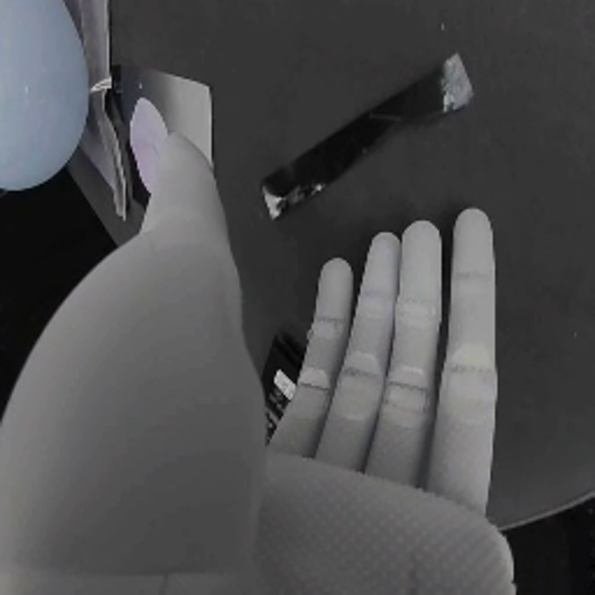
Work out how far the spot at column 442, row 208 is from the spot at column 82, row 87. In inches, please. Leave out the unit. 14.7
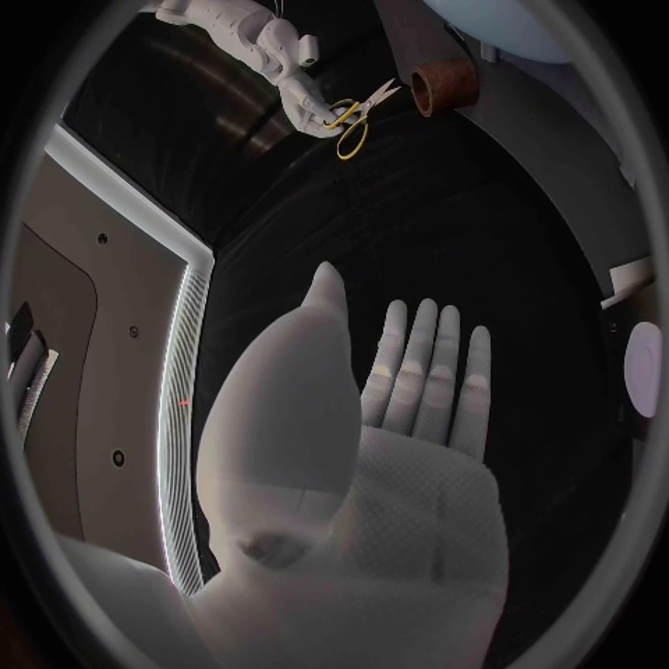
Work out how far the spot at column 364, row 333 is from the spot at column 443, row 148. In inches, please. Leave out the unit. 31.8
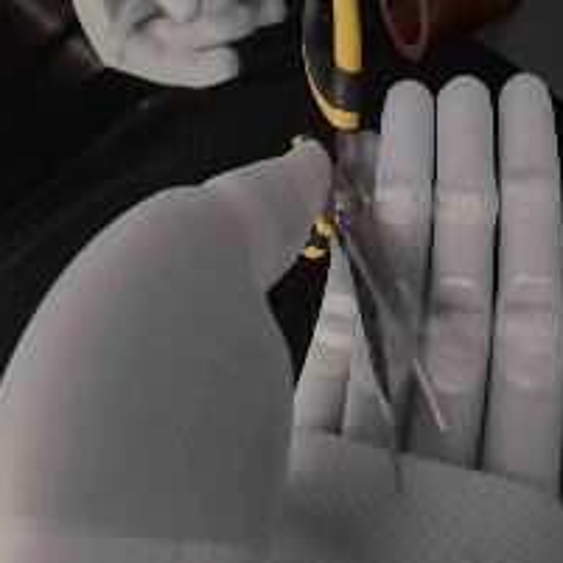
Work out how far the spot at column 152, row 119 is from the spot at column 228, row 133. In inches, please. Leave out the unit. 14.9
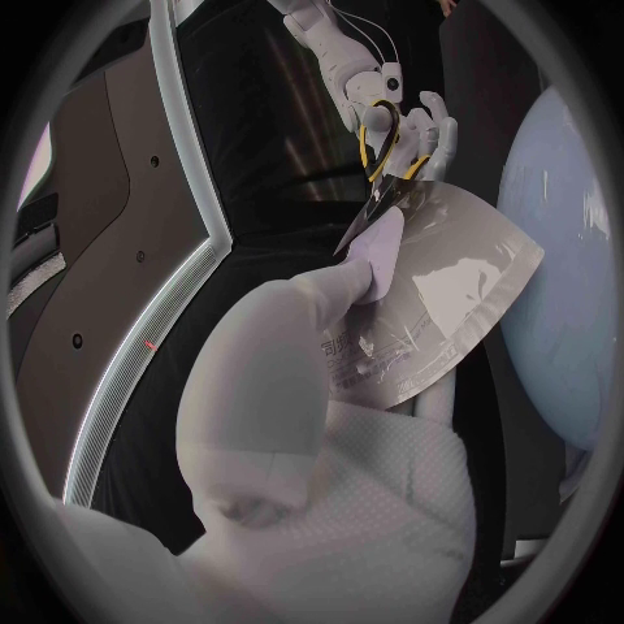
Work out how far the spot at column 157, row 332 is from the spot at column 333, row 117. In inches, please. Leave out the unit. 64.1
